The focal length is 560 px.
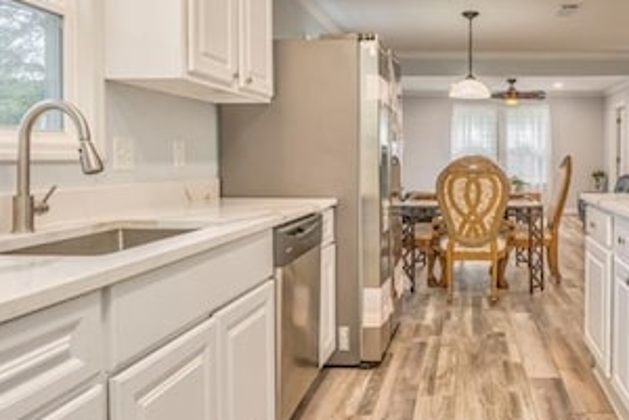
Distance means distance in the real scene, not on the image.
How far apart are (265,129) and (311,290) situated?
1014 mm

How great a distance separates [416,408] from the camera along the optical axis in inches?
99.3

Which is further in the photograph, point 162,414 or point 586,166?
point 586,166

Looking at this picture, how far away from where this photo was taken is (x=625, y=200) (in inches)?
93.0

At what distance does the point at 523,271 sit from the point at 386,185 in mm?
2878

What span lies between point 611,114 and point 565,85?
4.28 ft

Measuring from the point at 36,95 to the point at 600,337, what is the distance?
2421 millimetres

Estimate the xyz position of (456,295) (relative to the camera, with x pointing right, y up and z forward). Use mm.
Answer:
(1217, -719, 4645)

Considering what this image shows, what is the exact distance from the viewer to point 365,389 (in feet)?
9.19

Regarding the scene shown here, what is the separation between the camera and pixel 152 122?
255cm

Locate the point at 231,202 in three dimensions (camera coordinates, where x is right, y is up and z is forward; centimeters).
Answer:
(-37, 4, 294)

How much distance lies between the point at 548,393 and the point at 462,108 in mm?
8587

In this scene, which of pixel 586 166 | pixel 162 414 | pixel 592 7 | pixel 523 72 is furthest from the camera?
pixel 586 166

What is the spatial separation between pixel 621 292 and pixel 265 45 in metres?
2.02

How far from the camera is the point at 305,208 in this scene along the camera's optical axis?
99.9 inches

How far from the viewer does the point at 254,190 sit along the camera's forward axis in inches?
125

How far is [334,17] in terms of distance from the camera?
5.21 metres

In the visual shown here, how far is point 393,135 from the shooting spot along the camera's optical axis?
3.45 m

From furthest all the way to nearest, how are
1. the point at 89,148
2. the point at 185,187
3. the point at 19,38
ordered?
the point at 185,187 > the point at 19,38 > the point at 89,148

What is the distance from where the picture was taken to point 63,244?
1.84 m

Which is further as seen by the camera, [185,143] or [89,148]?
[185,143]

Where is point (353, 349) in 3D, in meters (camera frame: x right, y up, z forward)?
(0.24, -0.76, 3.13)

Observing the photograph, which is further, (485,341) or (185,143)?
(485,341)
